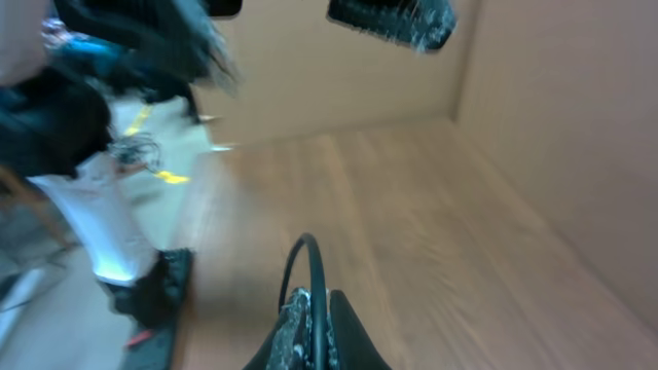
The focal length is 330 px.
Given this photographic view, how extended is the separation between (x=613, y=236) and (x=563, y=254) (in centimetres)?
10.1

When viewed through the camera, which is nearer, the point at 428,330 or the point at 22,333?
the point at 428,330

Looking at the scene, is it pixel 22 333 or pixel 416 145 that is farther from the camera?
pixel 22 333

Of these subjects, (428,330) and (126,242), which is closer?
(126,242)

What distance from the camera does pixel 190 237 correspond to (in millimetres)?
734

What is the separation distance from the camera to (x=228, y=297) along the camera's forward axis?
61.1cm

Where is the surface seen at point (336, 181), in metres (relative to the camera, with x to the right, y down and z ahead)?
(0.027, -0.005, 0.855)

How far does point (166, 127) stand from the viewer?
2.924 meters

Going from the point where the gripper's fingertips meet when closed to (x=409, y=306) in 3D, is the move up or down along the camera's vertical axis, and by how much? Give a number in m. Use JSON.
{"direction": "down", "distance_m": 0.178}

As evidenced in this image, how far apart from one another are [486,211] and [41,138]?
0.764m

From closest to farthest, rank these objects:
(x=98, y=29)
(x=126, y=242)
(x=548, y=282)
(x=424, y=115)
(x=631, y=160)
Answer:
(x=98, y=29) < (x=126, y=242) < (x=631, y=160) < (x=548, y=282) < (x=424, y=115)

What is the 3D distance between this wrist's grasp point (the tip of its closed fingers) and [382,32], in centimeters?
13.1

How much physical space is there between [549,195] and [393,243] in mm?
338

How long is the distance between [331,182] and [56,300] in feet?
4.385

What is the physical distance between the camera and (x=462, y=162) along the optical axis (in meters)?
0.886

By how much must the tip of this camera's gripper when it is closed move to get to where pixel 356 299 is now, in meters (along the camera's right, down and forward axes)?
(0.054, 0.171, 0.495)

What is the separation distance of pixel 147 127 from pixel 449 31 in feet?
10.736

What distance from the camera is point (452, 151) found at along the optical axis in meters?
0.927

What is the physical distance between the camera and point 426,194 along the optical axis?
0.795 m

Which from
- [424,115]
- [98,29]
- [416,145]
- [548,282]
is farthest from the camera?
[424,115]

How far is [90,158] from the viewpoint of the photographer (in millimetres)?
350

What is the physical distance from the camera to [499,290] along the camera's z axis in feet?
1.923

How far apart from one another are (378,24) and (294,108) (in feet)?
2.800

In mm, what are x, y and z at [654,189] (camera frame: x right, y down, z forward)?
(476, 9, 479)

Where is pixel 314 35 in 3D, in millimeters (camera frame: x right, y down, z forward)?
(-31, -388, 872)

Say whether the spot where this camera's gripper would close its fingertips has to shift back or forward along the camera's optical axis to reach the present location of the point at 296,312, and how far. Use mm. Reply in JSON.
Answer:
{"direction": "back", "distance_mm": 19}

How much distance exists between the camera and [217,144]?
3.393ft
